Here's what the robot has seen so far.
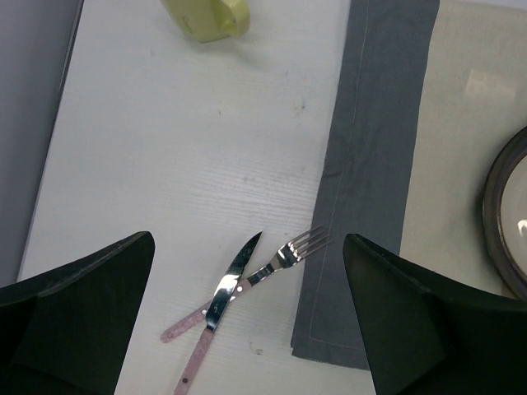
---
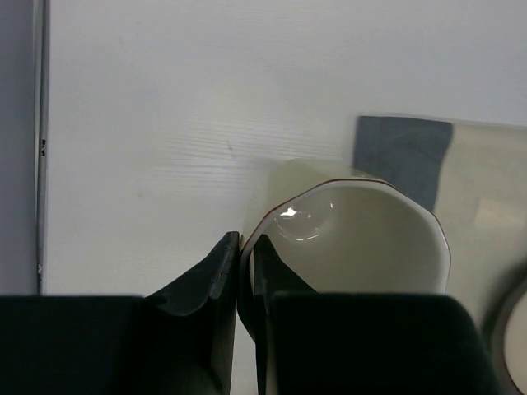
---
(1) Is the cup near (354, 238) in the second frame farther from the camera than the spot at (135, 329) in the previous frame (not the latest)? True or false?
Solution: False.
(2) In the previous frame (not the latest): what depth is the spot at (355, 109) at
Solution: About 35.8 centimeters.
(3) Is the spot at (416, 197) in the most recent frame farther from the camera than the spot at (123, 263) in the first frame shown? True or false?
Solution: True.
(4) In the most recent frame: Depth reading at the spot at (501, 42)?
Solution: About 33.9 centimeters.
